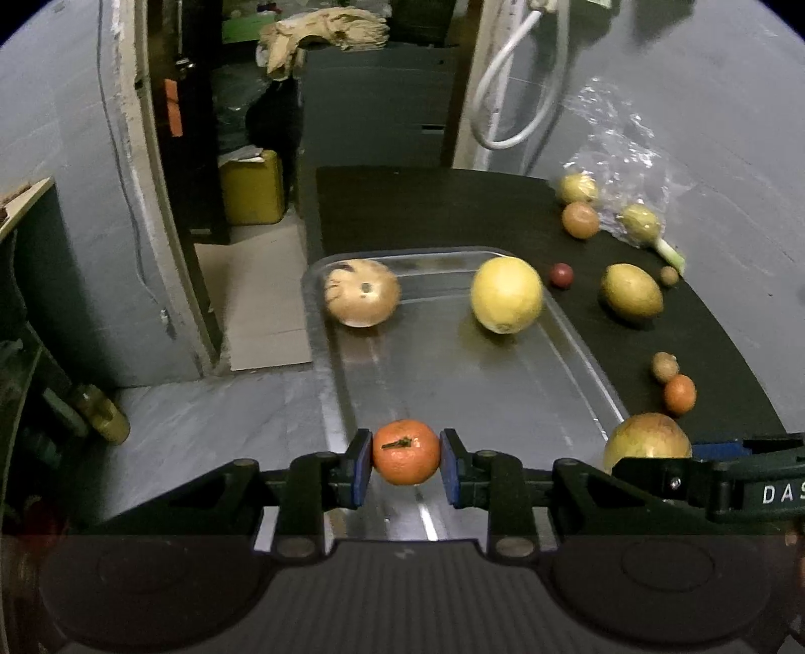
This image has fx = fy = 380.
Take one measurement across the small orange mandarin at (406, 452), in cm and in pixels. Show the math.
Real size ≈ 2.7 cm
Edge pixels: (405, 419), (407, 485)
Size in the image = √((407 - 405)² + (485 - 419)²) = 66 px
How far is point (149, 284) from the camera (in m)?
0.771
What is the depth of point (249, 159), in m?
1.317
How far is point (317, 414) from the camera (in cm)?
105.6
